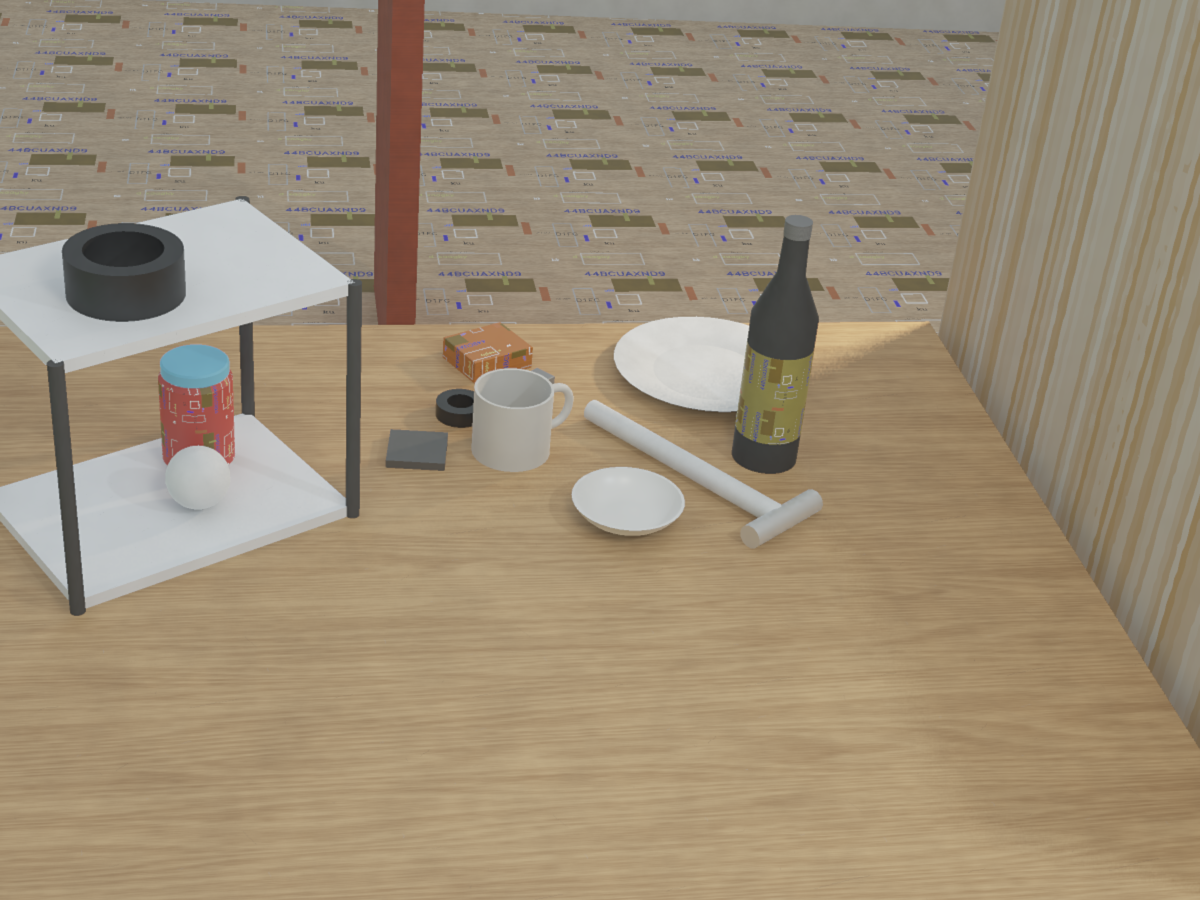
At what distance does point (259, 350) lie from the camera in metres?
2.25

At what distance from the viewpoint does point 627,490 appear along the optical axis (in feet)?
6.69

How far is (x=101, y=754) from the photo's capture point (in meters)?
1.63

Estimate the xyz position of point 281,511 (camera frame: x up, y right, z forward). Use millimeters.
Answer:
(-65, -337, 1945)

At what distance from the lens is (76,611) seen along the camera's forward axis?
178.8 centimetres

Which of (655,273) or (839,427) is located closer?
(839,427)

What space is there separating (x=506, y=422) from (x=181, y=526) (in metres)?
0.37

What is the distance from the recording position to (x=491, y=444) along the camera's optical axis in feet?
6.74

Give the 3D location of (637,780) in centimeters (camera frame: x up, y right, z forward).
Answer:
(-29.8, 3.4, 165.6)

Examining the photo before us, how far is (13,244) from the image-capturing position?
393.3 cm

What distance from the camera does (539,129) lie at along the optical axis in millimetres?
4695

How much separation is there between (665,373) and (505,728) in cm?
69.5

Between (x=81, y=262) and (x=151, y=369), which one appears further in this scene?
(x=151, y=369)

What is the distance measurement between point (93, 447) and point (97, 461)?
0.05 m

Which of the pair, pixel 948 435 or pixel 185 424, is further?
pixel 948 435

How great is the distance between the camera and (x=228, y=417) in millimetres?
1972

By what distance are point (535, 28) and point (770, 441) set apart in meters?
3.48

